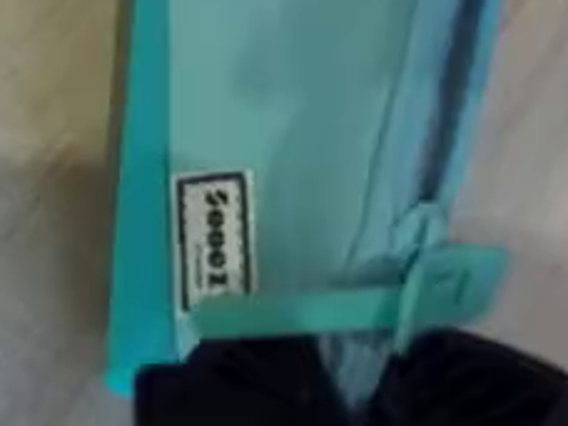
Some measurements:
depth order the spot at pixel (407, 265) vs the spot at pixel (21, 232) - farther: The spot at pixel (21, 232)
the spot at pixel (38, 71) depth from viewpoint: 10 in
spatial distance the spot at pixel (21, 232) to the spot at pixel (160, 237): 2 in
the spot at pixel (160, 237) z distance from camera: 8 in
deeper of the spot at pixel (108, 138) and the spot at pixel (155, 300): The spot at pixel (108, 138)
